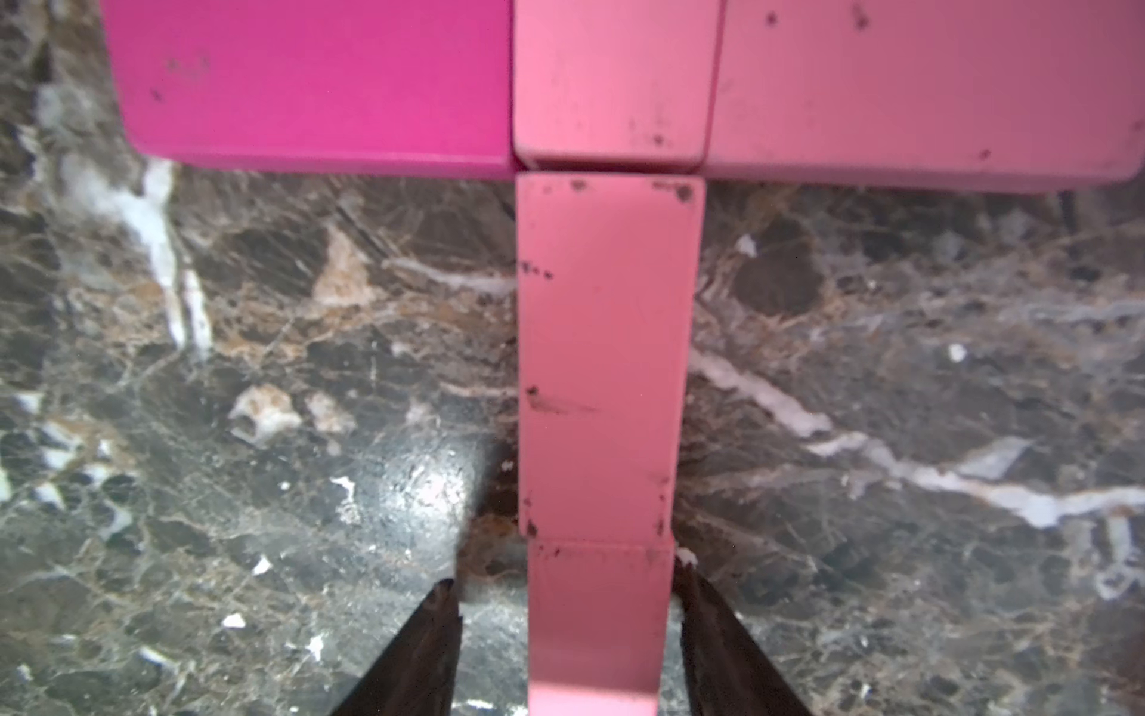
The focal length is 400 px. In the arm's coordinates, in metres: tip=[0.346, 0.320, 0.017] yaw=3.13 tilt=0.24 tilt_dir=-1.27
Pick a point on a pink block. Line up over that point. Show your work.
Pink block: pixel (296, 85)
Where the gripper would land: (570, 597)
Offset right in the picture ≈ -0.040 m
Offset up in the picture ≈ 0.096 m
Picture right, in the arm's axes = (cos(yaw), sin(yaw)) = (cos(3.13), sin(3.13)) = (-1.000, 0.012)
Picture up, in the arm's axes = (-sin(yaw), cos(yaw)) = (-0.012, -1.000)
Move = offset right × picture right + offset up × picture up = -0.040 × (-1.000, 0.012) + 0.096 × (-0.012, -1.000) = (0.039, -0.096) m
Goal = tip + move = (0.346, 0.320) + (0.039, -0.096) = (0.385, 0.224) m
Length of the move = √(0.039² + (-0.096)²) = 0.104 m
Already lined up (within 0.02 m)? 0.104 ≥ 0.02, so no
